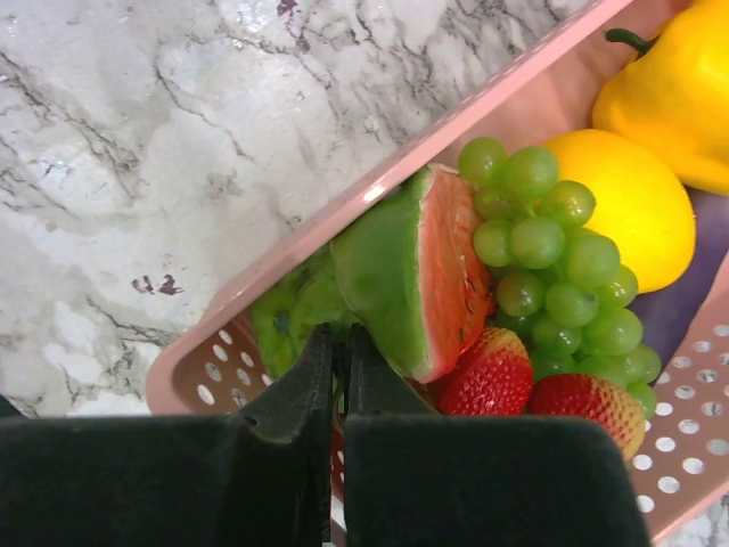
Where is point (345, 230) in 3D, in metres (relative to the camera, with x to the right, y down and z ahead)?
(-0.007, -0.014, 0.137)

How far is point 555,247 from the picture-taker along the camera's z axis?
0.507ft

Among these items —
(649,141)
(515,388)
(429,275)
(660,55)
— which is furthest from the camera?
(649,141)

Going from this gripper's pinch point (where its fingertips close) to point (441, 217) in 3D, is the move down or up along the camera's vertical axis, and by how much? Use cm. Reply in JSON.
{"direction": "up", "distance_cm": 3.8}

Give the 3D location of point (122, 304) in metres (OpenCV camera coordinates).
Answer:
(-0.116, 0.013, 0.209)

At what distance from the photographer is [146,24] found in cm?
18.2

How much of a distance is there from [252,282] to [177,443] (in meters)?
0.106

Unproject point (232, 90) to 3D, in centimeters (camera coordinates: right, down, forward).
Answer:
(-5.9, -8.2, 19.5)

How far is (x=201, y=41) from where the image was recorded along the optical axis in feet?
0.615

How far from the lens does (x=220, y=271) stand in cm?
21.4

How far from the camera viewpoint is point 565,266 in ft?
0.513

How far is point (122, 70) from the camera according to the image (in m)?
0.184

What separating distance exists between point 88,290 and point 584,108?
0.256m

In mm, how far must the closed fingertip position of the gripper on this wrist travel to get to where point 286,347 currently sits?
29

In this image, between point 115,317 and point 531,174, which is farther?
point 115,317

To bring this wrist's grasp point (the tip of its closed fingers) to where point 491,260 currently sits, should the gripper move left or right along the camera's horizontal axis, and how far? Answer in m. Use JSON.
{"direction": "right", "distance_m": 0.054}

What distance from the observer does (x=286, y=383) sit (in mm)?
93

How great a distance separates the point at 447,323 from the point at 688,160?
0.491 feet

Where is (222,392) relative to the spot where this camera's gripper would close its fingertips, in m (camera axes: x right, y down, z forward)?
(-0.048, 0.023, 0.015)

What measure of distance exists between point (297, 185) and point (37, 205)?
0.370 ft

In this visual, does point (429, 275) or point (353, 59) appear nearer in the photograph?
point (429, 275)

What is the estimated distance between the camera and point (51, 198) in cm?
19.1

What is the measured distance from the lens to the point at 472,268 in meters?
0.164

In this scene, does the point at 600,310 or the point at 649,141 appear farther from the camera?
the point at 649,141

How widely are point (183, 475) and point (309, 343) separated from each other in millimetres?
92

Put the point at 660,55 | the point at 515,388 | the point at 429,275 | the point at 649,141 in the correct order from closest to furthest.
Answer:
the point at 429,275
the point at 515,388
the point at 660,55
the point at 649,141

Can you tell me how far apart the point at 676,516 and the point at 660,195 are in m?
0.145
